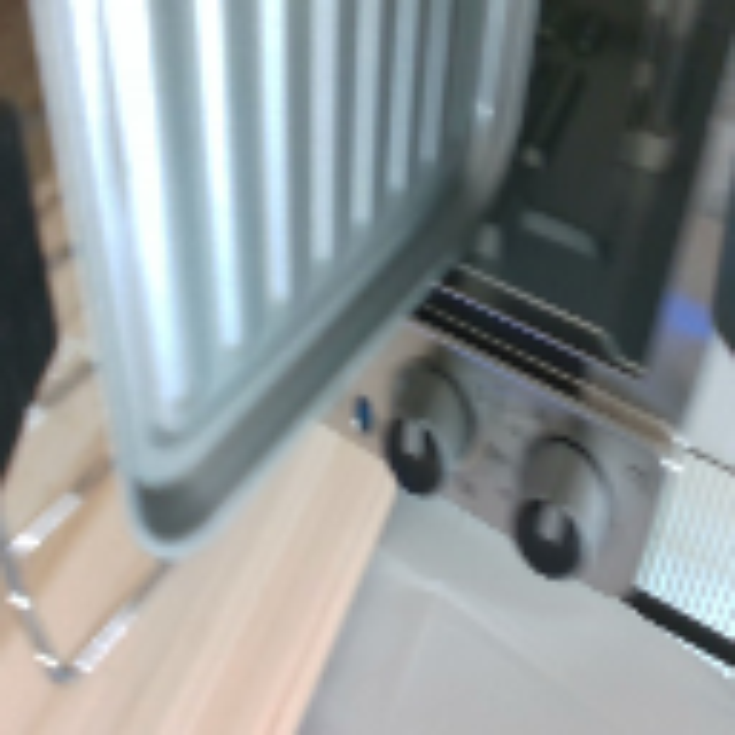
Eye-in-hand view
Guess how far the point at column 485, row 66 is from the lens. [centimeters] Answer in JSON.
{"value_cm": 29.6}
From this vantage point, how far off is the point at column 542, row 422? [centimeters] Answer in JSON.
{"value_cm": 28.8}
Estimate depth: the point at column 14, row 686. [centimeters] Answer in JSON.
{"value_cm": 29.0}
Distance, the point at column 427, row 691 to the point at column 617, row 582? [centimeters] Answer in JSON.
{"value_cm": 41.8}
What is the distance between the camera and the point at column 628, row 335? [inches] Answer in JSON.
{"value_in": 10.8}
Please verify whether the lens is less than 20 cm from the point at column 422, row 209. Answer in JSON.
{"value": false}
